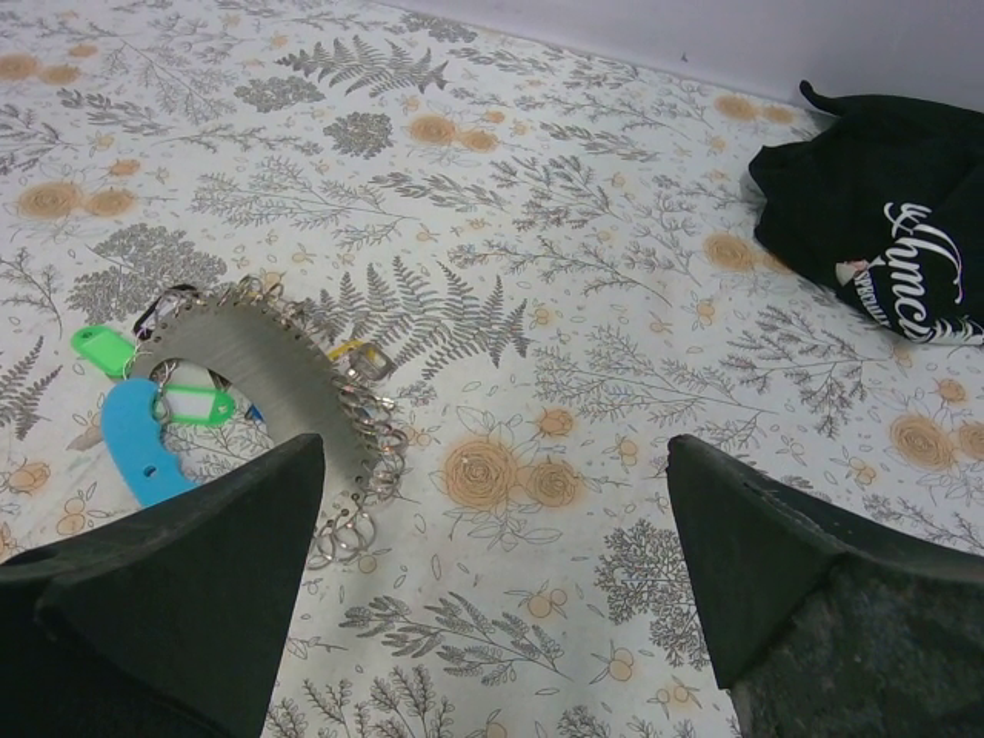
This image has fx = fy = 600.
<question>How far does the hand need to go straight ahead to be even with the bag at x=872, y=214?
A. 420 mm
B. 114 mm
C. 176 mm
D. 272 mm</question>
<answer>D.</answer>
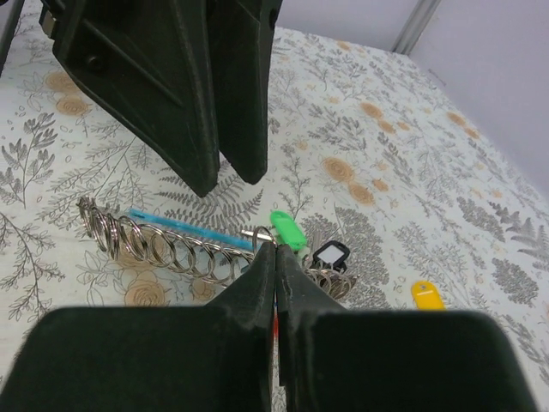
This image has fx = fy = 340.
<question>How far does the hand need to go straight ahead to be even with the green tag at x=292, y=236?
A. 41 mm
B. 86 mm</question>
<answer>B.</answer>
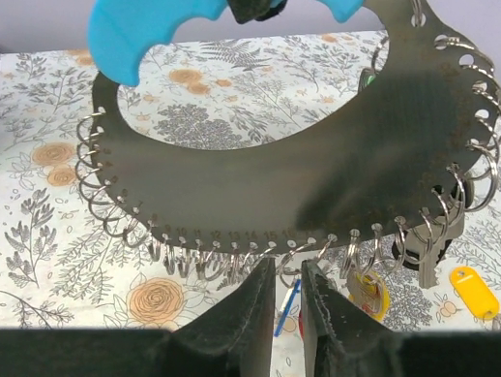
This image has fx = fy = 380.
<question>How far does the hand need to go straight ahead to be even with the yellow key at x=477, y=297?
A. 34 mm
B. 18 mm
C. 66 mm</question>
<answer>C.</answer>
